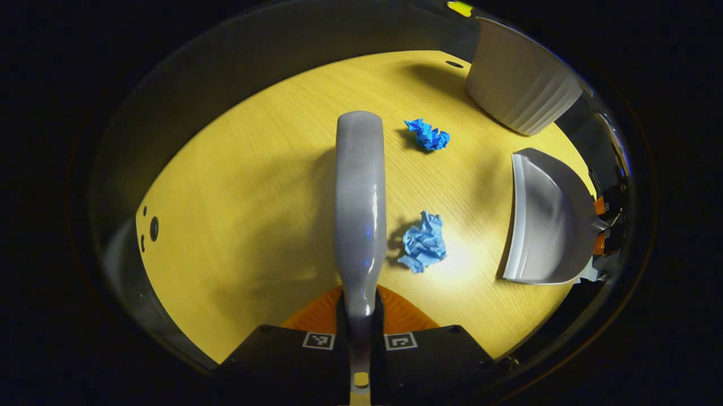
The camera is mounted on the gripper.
- Which is closer to the camera if you compare pixel <374, 94> and pixel <223, 185>?
a: pixel <223, 185> b: pixel <374, 94>
- a
- Give me the depth of pixel <382, 236>.
a: 6.9 cm b: 11.1 cm c: 4.2 cm d: 18.0 cm
- b
- Quick one: depth of pixel <310, 171>?
a: 39.3 cm b: 18.0 cm
- b
- Quick sanity check: pixel <258, 190> more than 10 cm out from the camera?
a: No b: Yes
- b
